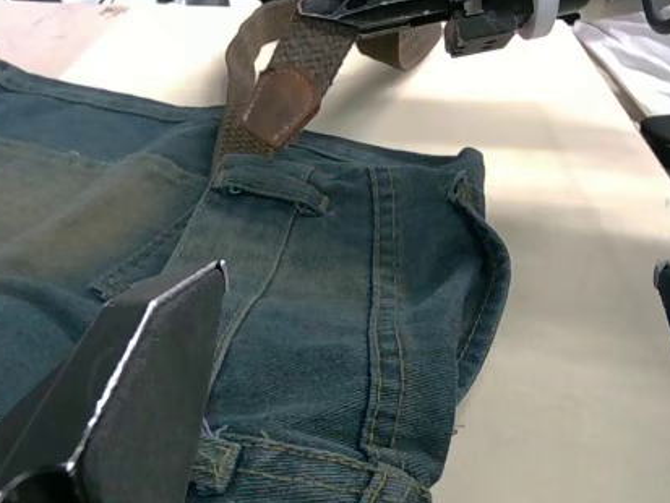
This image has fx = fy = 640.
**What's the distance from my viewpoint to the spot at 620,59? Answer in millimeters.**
Approx. 915 mm

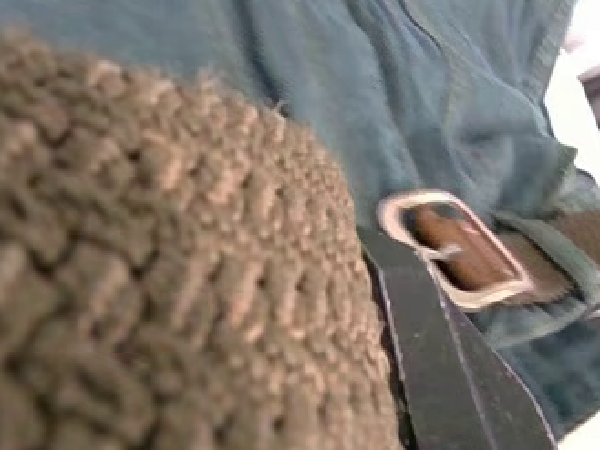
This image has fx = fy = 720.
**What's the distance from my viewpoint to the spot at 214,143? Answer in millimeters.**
Approx. 61 mm

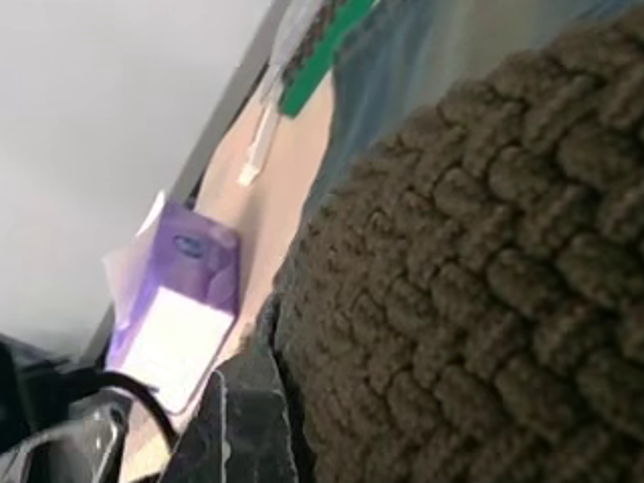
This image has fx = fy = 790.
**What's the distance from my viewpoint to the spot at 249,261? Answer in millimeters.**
Approx. 572 mm

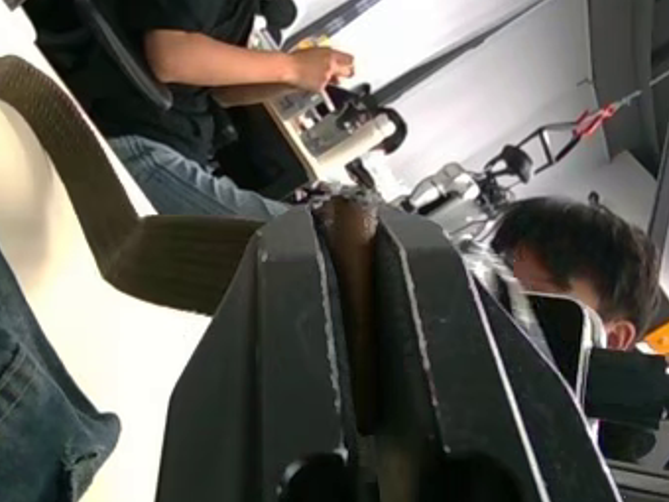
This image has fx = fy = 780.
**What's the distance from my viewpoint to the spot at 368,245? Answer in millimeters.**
Approx. 90 mm

